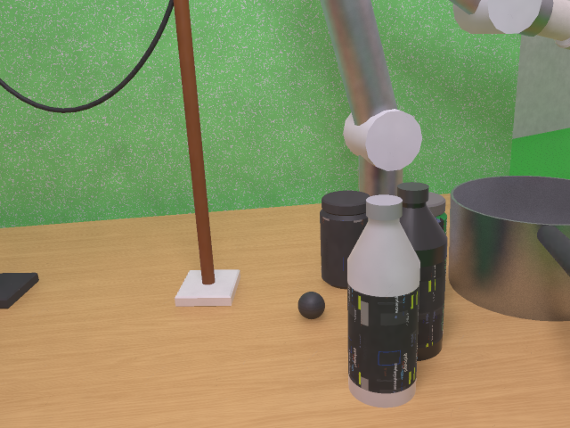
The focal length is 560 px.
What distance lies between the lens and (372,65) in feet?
2.40

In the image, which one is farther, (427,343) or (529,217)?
(529,217)

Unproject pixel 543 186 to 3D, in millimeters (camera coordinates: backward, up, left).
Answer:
(-758, 37, -352)

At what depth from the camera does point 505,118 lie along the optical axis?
1113 millimetres

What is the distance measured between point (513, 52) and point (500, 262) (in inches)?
24.11

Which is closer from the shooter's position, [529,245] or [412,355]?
[412,355]

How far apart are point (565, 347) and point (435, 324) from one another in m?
0.14

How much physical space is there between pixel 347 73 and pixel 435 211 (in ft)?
0.82

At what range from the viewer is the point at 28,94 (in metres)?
1.00

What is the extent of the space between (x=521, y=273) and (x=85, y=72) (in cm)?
79.6

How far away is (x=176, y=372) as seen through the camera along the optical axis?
0.56 meters

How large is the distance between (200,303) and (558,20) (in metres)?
0.63

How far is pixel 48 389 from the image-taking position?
0.54 meters

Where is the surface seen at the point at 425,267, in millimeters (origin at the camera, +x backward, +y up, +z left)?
(-528, -51, -133)

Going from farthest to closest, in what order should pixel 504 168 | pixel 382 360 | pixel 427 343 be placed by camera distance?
1. pixel 504 168
2. pixel 427 343
3. pixel 382 360

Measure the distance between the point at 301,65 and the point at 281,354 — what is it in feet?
2.04

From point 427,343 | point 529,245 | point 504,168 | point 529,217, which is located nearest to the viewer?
point 427,343

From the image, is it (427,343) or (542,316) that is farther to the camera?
(542,316)

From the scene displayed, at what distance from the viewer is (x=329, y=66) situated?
1.04 meters

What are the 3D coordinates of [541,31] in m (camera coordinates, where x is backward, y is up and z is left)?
(-0.803, 0.263, -0.370)

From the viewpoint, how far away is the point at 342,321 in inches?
25.27

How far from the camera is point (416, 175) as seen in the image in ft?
3.71

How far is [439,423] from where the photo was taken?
1.551 ft
